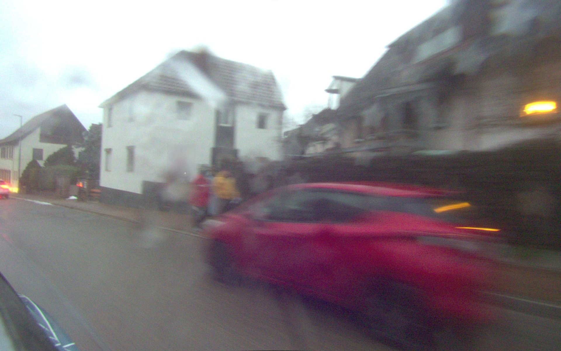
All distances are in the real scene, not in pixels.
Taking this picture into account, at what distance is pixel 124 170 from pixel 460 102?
15.0 meters

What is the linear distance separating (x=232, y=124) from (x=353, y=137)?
6.34m

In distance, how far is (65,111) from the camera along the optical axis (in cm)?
3571

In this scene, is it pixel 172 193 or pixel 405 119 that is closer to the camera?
pixel 405 119

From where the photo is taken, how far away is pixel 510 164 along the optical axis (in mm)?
4717

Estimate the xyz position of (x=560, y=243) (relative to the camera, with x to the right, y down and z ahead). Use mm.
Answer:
(4206, 985, 4314)

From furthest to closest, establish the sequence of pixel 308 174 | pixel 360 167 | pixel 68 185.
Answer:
pixel 68 185
pixel 308 174
pixel 360 167

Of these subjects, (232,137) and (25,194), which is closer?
(232,137)

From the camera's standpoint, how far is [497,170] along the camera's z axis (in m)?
4.83

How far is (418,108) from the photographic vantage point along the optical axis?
1011 cm

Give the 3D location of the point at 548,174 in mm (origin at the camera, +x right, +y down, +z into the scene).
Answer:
(4135, -7, 4420)

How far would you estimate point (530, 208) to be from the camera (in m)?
4.67

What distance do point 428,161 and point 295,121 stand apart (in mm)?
4672

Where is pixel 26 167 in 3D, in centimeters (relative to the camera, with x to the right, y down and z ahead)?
(-2830, -75, 3308)

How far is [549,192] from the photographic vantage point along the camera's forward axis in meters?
4.44

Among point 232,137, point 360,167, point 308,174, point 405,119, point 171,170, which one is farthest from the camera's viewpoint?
point 232,137

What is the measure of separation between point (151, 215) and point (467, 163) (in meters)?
11.5

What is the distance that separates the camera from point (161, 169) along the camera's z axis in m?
14.1

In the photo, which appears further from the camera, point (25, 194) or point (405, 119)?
point (25, 194)

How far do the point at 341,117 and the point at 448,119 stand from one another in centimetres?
347

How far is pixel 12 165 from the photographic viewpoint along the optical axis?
1372 inches

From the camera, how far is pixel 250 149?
16026 millimetres

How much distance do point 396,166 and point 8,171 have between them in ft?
156
